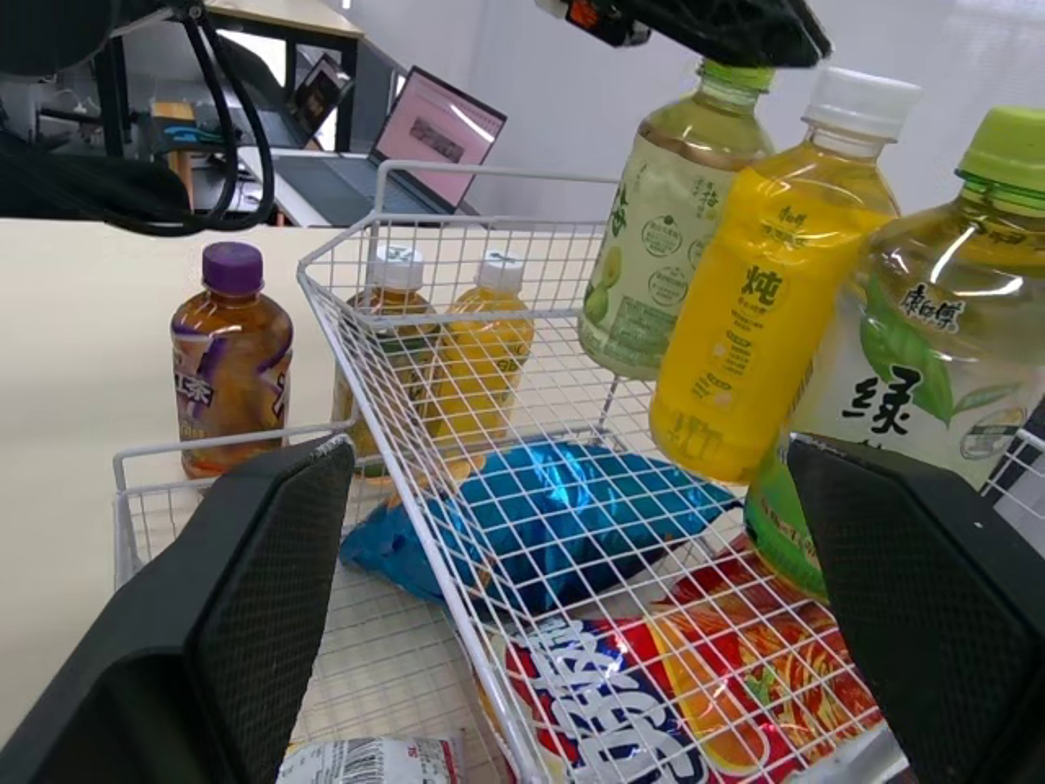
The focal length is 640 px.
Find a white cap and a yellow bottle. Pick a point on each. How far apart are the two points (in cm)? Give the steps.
White cap: at (858, 102), depth ≈ 19.8 cm
Yellow bottle: at (804, 208), depth ≈ 21.1 cm
Gap across the image ≈ 3.2 cm
Depth gap = 21.1 − 19.8 = 1.3 cm
Distance = √(gap across the image² + depth gap²) = √(3.2² + 1.3²) = 3.5 cm
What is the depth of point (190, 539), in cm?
6.6
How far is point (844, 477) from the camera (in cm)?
8.7
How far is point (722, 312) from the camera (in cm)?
23.6
